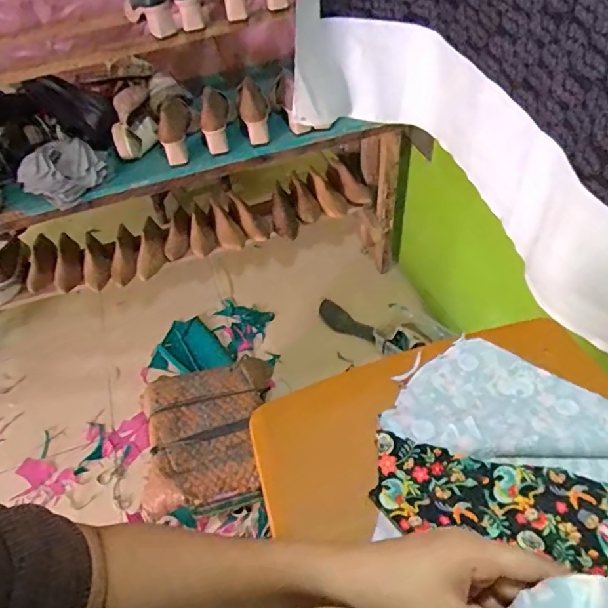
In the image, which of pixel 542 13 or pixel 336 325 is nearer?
pixel 542 13

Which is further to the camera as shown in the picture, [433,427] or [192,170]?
[192,170]

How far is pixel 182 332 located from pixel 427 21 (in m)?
1.092

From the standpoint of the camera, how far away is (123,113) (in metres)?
1.160

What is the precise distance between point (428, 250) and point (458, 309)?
189 millimetres

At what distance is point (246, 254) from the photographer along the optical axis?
169.8 centimetres

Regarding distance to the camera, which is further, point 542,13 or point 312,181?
point 312,181

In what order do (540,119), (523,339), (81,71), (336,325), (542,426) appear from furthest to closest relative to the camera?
1. (336,325)
2. (81,71)
3. (540,119)
4. (523,339)
5. (542,426)

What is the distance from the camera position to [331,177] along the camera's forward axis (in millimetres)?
1626

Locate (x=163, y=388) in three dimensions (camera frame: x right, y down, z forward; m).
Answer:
(-0.337, 0.203, 1.222)

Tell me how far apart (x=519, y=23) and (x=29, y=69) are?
100.4 centimetres

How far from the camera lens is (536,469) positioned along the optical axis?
0.602 m

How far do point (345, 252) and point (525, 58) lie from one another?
36.42 inches

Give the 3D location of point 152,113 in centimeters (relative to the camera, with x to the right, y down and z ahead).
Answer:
(-35.4, -44.5, 119.7)

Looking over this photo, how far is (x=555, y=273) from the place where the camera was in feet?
2.686

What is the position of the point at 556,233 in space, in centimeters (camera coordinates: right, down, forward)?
(39.8, -11.1, 80.3)

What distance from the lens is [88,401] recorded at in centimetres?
153.0

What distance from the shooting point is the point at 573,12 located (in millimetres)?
700

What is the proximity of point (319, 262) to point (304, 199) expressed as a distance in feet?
0.722

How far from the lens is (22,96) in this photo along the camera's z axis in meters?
1.202

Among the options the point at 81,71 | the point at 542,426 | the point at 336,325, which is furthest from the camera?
the point at 336,325

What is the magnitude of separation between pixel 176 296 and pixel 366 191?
70.9cm

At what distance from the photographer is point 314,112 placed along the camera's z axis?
1201mm
